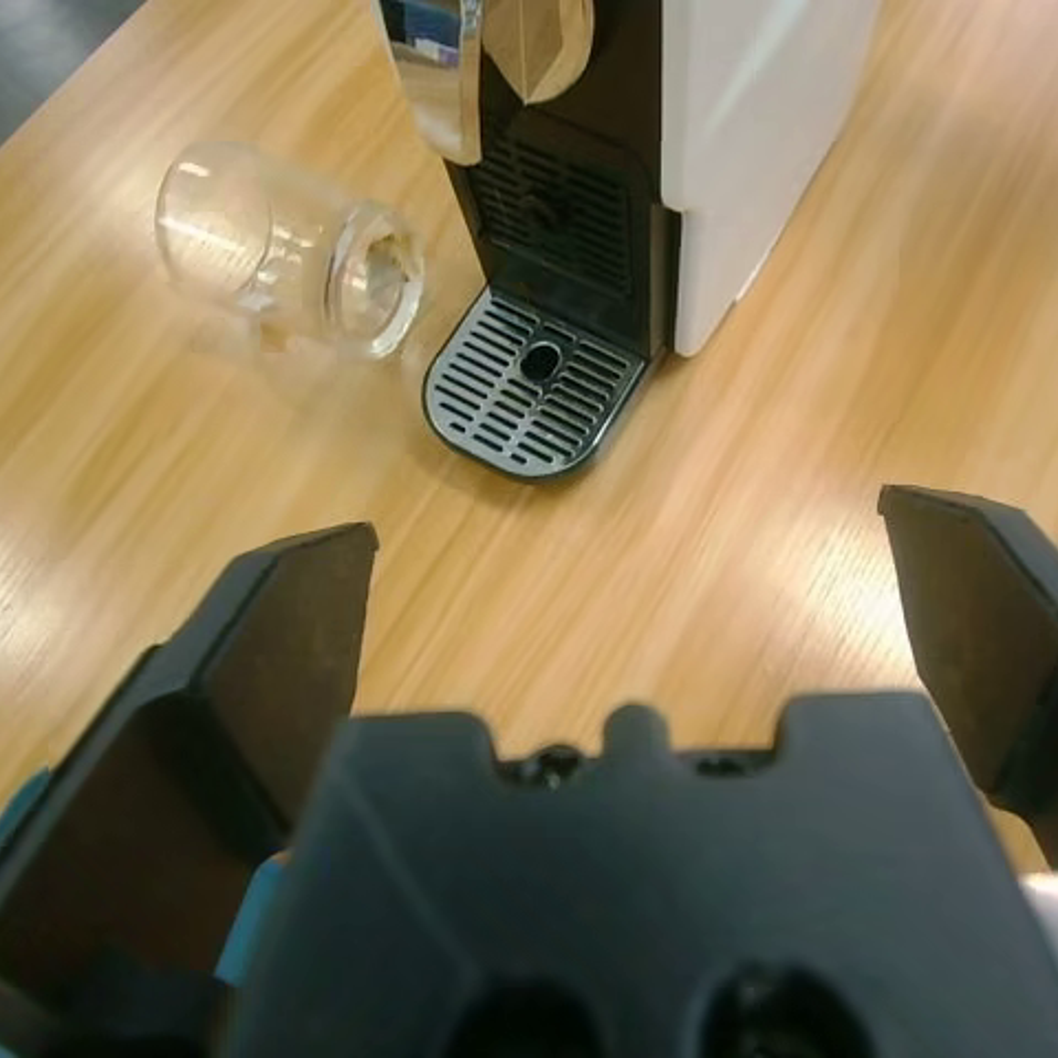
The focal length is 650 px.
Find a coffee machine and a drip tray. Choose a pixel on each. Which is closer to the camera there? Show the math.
Coffee machine: pixel (635, 144), depth ~ 18.4 cm
Drip tray: pixel (527, 391), depth ~ 28.3 cm
Depths: 18.4 < 28.3
Answer: coffee machine
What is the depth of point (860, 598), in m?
0.280
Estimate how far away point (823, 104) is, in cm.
27.9
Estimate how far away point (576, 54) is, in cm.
15.7
